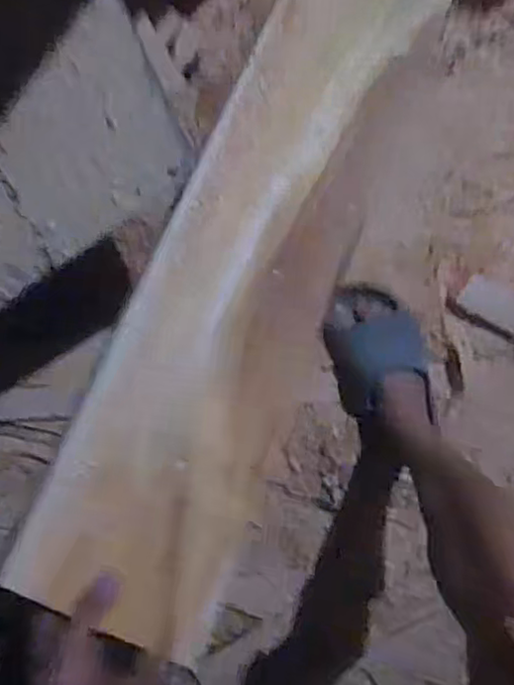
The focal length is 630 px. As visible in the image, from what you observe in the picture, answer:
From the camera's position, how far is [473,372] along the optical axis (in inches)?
37.30

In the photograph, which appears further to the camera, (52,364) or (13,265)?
(52,364)

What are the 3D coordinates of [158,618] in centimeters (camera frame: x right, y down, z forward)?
(-8.6, 22.5, 57.1)

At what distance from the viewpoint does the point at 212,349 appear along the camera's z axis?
1.924ft

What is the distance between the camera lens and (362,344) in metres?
0.900

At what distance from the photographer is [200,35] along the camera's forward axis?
71.0 cm

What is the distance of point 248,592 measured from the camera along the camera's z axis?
1.076 m

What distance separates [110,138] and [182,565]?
37.0 centimetres

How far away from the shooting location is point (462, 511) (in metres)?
0.652

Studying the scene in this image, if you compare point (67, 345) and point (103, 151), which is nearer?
point (103, 151)

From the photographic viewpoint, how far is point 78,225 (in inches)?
20.47

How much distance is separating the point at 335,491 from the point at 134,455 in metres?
0.487

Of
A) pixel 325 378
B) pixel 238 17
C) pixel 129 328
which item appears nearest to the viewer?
pixel 129 328

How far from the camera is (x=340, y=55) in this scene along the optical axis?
63.3cm

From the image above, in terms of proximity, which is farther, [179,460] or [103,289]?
[103,289]

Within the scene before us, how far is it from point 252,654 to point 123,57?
94.3cm

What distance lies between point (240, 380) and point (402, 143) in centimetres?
41.3

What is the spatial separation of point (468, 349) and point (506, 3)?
0.450 meters

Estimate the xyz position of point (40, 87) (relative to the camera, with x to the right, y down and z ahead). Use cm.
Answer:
(-17.5, -20.5, 46.8)

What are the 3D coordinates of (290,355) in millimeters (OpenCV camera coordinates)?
(29, 8, 613)

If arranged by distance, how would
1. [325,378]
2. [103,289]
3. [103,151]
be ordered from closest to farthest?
[103,151] < [103,289] < [325,378]

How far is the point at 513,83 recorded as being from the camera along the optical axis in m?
0.801

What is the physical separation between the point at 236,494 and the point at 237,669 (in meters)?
0.622
